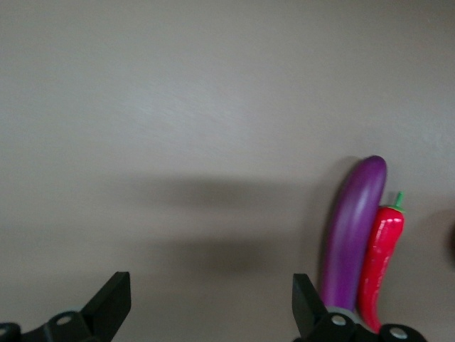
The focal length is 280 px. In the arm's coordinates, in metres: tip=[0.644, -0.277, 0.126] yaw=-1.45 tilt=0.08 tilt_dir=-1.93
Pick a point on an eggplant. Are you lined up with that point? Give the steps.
Eggplant: at (360, 194)
Spot straight below the gripper: (211, 216)
Gap right in the picture ≈ 0.150 m
Gap up in the picture ≈ 0.026 m
Picture right, in the arm's axes = (cos(yaw), sin(yaw)) = (cos(-1.45), sin(-1.45)) = (0.121, -0.993)
Picture up, in the arm's axes = (-sin(yaw), cos(yaw)) = (0.993, 0.121)
Move = gap right × picture right + gap up × picture up = 0.150 × (0.121, -0.993) + 0.026 × (0.993, 0.121) = (0.044, -0.146) m
New position = tip + move = (0.644, -0.277) + (0.044, -0.146) = (0.688, -0.423) m
Distance to move = √(0.044² + (-0.146)²) = 0.152 m
Lined up (within 0.02 m)? 0.152 ≥ 0.02, so no
